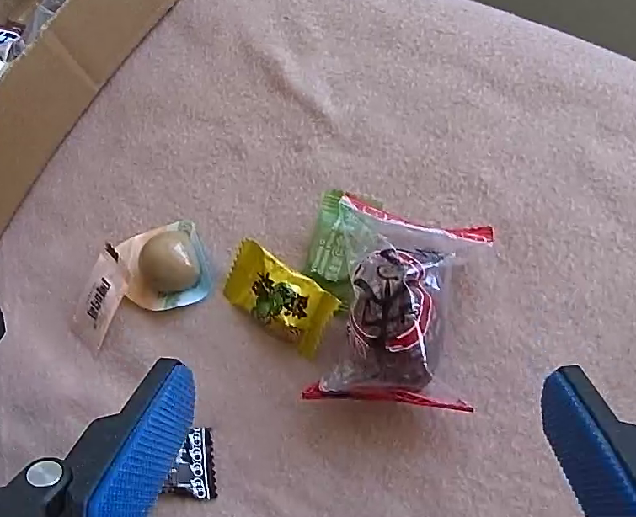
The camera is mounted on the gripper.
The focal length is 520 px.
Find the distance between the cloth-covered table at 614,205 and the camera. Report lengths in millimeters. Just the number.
180
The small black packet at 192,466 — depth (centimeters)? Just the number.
18.3
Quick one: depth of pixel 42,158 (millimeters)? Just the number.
250
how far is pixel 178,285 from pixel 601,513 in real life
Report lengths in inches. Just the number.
6.7
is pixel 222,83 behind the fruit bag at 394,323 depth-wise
Yes
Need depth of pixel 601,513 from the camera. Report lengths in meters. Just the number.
0.075
